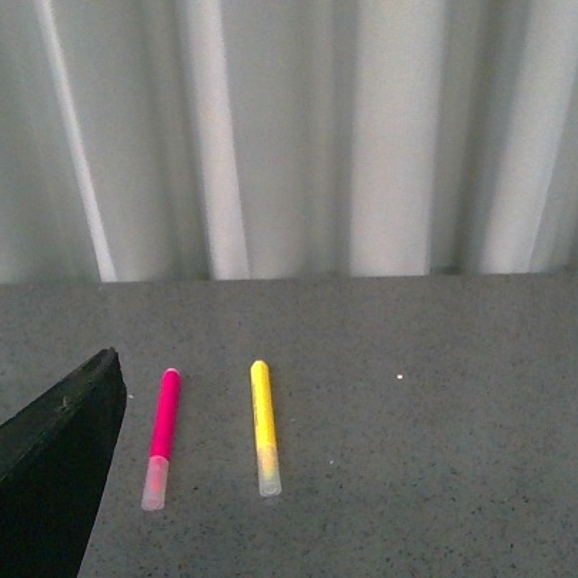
Lining up with the yellow marker located at (261,447) — what's the left/right and up/down move for the gripper?
Roughly 4.0 cm left and 28.7 cm down.
what in-plane offset gets the end effector aligned with the pink pen located at (161,438) in the wrist cam view
Move 11.9 cm left and 28.7 cm down.
How far is the yellow marker located at (261,447) beyond where the jaws currently end, along the gripper axis?
That'd be 22.5 cm.
How far should I advance the hand so its fingertips are level with the pink pen located at (161,438)?
Approximately 23.2 cm.
